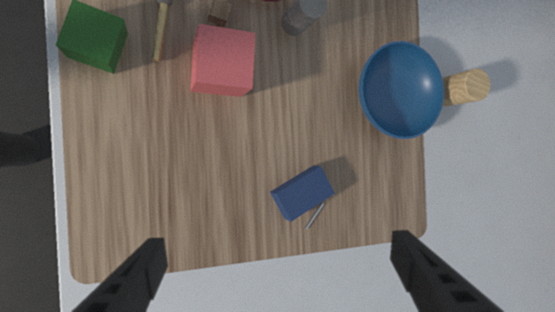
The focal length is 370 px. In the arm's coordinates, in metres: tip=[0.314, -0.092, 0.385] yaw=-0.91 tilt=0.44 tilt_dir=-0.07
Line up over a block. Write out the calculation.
Block: pixel (302, 192)
Spot straight below the gripper: (198, 186)
Error right in the image ≈ 0.115 m
Error up in the image ≈ -0.012 m
Image right, in the arm's axes = (cos(yaw), sin(yaw)) = (cos(-0.91), sin(-0.91)) = (0.614, -0.790)
Image up, in the arm's axes = (-sin(yaw), cos(yaw)) = (0.790, 0.614)
Move = error right · image right + error up · image up = 0.115 · (0.614, -0.790) + (-0.012) · (0.790, 0.614) = (0.061, -0.098) m
Goal = tip + move = (0.314, -0.092) + (0.061, -0.098) = (0.375, -0.190) m
Length of the move = √(0.061² + (-0.098)²) = 0.115 m
Lined up already (within 0.02 m)? 0.115 ≥ 0.02, so no
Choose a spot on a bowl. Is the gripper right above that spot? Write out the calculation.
Bowl: pixel (401, 90)
Spot straight below the gripper: (198, 186)
Error right in the image ≈ 0.269 m
Error up in the image ≈ 0.113 m
Image right, in the arm's axes = (cos(yaw), sin(yaw)) = (cos(-0.91), sin(-0.91)) = (0.614, -0.790)
Image up, in the arm's axes = (-sin(yaw), cos(yaw)) = (0.790, 0.614)
Move = error right · image right + error up · image up = 0.269 · (0.614, -0.790) + 0.113 · (0.790, 0.614) = (0.254, -0.143) m
Goal = tip + move = (0.314, -0.092) + (0.254, -0.143) = (0.568, -0.235) m
Length of the move = √(0.254² + (-0.143)²) = 0.291 m
Lined up (within 0.02 m)? 0.291 ≥ 0.02, so no
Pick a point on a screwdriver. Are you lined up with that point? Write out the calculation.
Screwdriver: pixel (160, 29)
Spot straight below the gripper: (198, 186)
Error right in the image ≈ -0.035 m
Error up in the image ≈ 0.170 m
Image right, in the arm's axes = (cos(yaw), sin(yaw)) = (cos(-0.91), sin(-0.91)) = (0.614, -0.790)
Image up, in the arm's axes = (-sin(yaw), cos(yaw)) = (0.790, 0.614)
Move = error right · image right + error up · image up = -0.035 · (0.614, -0.790) + 0.170 · (0.790, 0.614) = (0.113, 0.132) m
Goal = tip + move = (0.314, -0.092) + (0.113, 0.132) = (0.427, 0.040) m
Length of the move = √(0.113² + 0.132²) = 0.174 m
Lined up (within 0.02 m)? 0.174 ≥ 0.02, so no
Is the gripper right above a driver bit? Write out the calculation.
Driver bit: pixel (314, 216)
Spot straight below the gripper: (198, 186)
Error right in the image ≈ 0.139 m
Error up in the image ≈ -0.045 m
Image right, in the arm's axes = (cos(yaw), sin(yaw)) = (cos(-0.91), sin(-0.91)) = (0.614, -0.790)
Image up, in the arm's axes = (-sin(yaw), cos(yaw)) = (0.790, 0.614)
Move = error right · image right + error up · image up = 0.139 · (0.614, -0.790) + (-0.045) · (0.790, 0.614) = (0.050, -0.137) m
Goal = tip + move = (0.314, -0.092) + (0.050, -0.137) = (0.364, -0.229) m
Length of the move = √(0.050² + (-0.137)²) = 0.146 m
Lined up (within 0.02 m)? 0.146 ≥ 0.02, so no
